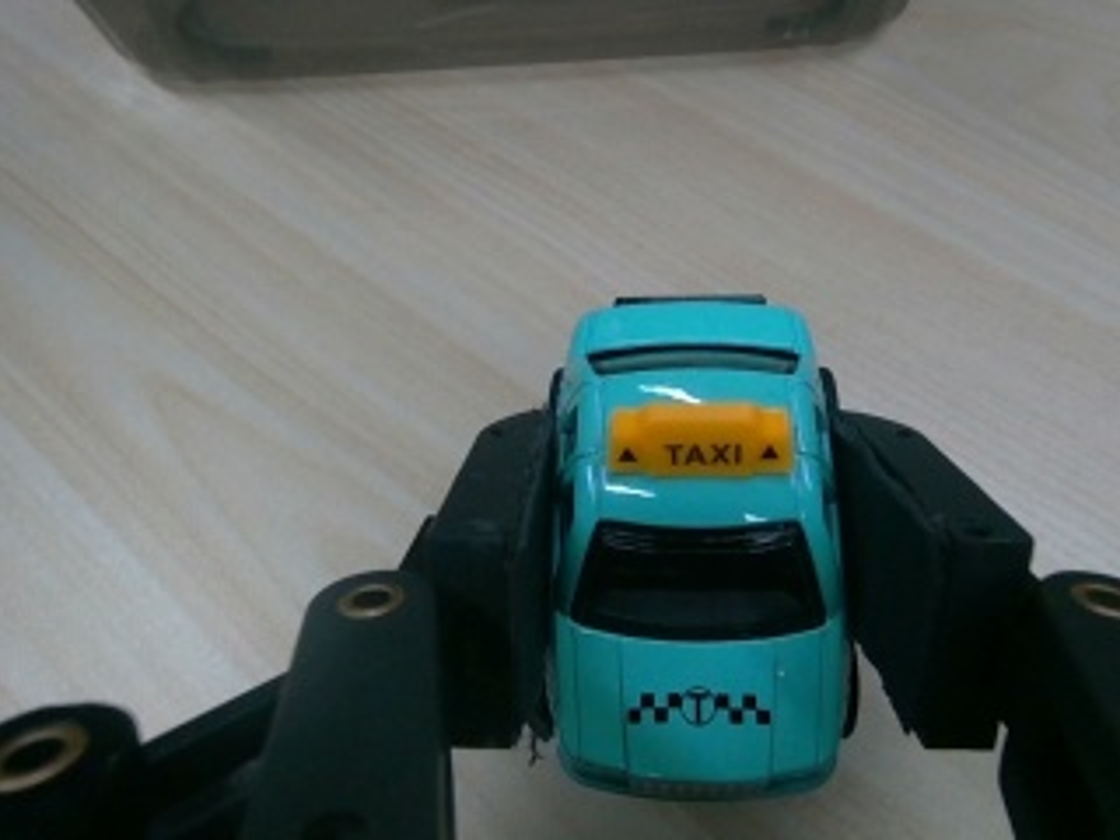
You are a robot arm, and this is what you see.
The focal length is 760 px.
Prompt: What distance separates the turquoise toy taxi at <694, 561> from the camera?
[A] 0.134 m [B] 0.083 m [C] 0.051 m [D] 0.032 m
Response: B

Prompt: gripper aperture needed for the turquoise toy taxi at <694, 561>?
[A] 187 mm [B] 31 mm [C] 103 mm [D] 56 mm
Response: B

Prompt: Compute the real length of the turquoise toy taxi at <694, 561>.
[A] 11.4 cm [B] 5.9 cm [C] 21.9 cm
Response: B

